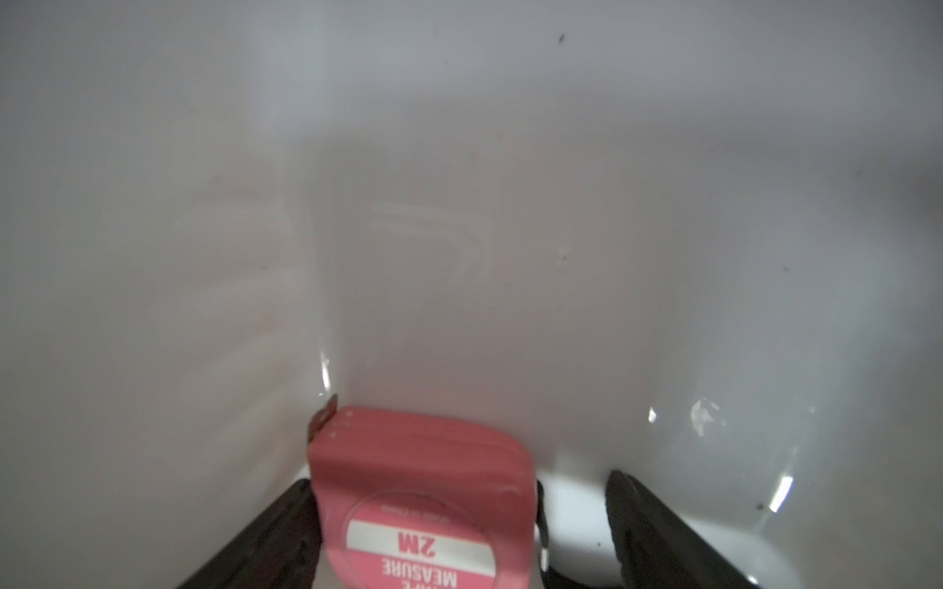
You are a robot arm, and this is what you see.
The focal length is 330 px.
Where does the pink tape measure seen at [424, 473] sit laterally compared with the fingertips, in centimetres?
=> 1.0 to the left
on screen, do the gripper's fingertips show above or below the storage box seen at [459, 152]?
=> below
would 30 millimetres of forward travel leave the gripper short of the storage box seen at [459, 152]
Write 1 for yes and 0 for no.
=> 0
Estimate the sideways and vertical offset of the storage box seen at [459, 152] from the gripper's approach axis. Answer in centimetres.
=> 0.2 to the left, then 8.4 up
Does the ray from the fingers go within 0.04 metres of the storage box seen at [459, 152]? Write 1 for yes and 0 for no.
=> 0
